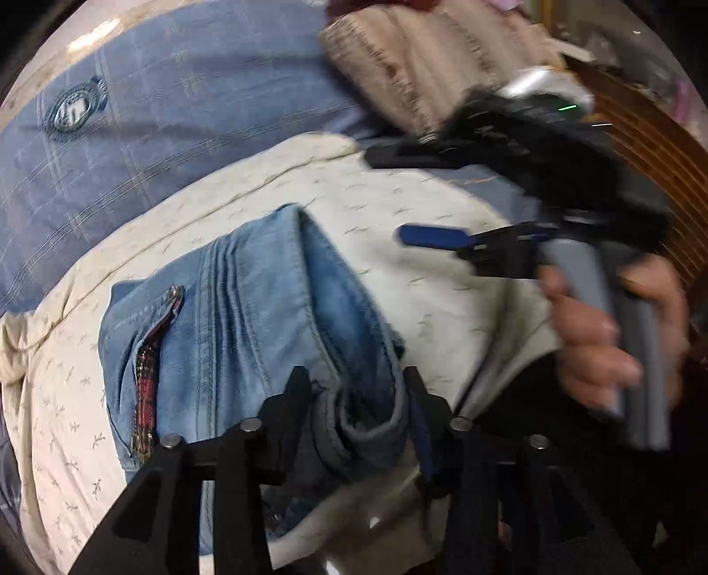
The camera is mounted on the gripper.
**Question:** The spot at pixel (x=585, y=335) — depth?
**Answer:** 3.9 in or so.

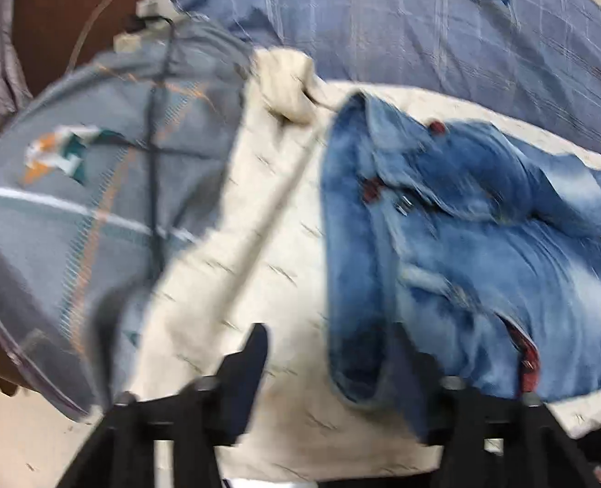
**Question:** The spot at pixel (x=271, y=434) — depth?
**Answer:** 5.6 in or so.

